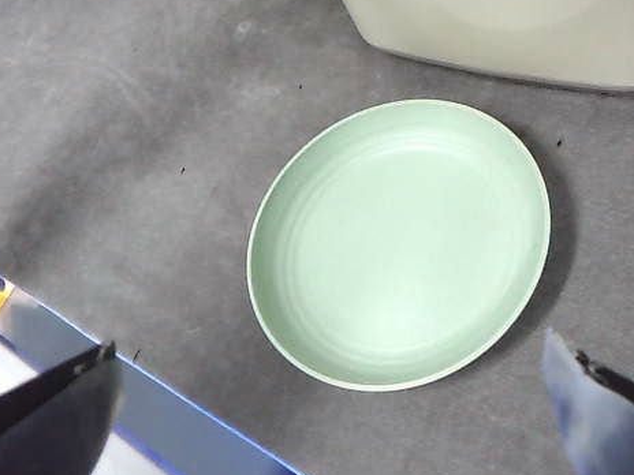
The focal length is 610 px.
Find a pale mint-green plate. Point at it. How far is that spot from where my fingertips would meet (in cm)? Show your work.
Where the fingertips would meet: pixel (338, 358), depth: about 13.4 cm
Pale mint-green plate: pixel (302, 257), depth: about 42.7 cm
Forward = object depth - fingertip depth = 42.7 - 13.4 = 29.3 cm
Right of the fingertips: about -2.5 cm
Down from the fingertips: about -1.4 cm
Straight-line distance = sqrt(forward^2 + right^2 + down^2) = sqrt(29.3^2 + (-2.5)^2 + (-1.4)^2) = 29.4 cm
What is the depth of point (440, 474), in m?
0.339
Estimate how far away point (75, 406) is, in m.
0.108
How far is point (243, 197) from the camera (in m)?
0.480
